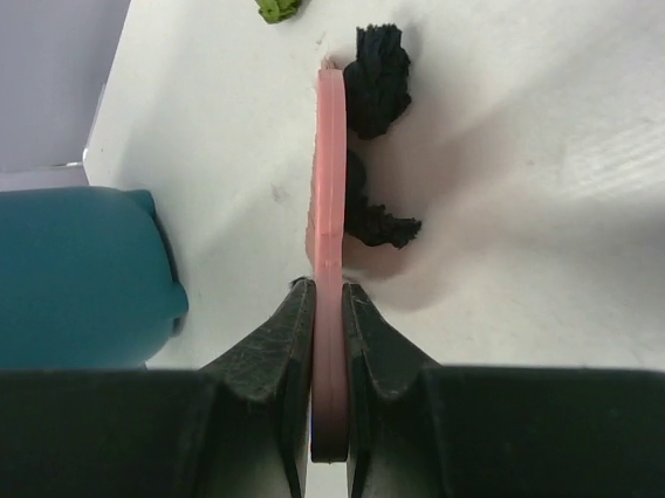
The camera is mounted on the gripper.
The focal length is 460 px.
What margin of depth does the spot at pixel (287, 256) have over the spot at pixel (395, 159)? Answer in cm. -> 9.3 cm
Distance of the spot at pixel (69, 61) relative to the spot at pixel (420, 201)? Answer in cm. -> 48.2 cm
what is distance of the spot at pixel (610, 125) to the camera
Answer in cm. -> 14.4 cm
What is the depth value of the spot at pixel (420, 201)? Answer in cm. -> 21.2 cm
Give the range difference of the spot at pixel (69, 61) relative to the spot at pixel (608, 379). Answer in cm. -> 47.2 cm
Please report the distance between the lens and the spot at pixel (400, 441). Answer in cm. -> 4.4 cm
